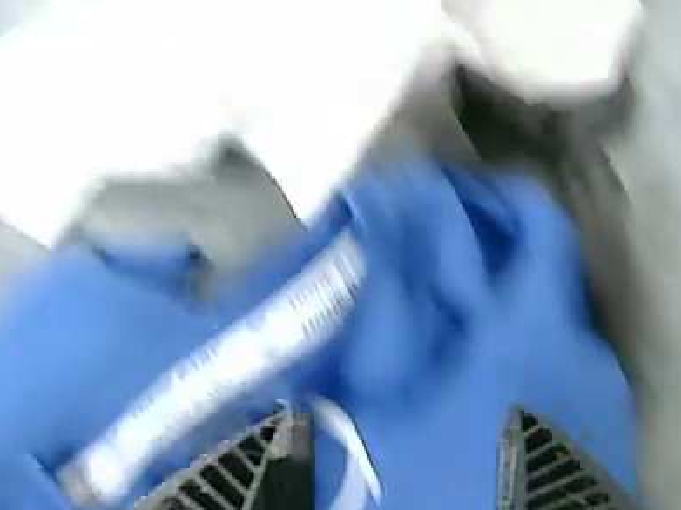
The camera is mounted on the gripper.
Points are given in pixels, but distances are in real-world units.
How far would I have to move to get from point (87, 455) to point (30, 89) in a straight line? Estimated: 15.2 centimetres.
Guess how far point (30, 89) is from the lens. I'd estimate 30.8 centimetres.
Is the gap between the camera and point (87, 455) smaller than 9.3 centimetres? (yes/no) No
Say the depth of point (493, 82). The depth is 26.0 centimetres.
Estimate how far from the lens point (387, 376) is. Depth: 20.4 centimetres.
Please report the distance between the lens and point (21, 411). About 23.9 centimetres.
please estimate depth for point (492, 263) The camera is 20.9 centimetres from point (492, 263).
Looking at this photo, what's the depth of point (432, 209)? Roughly 21.0 centimetres.
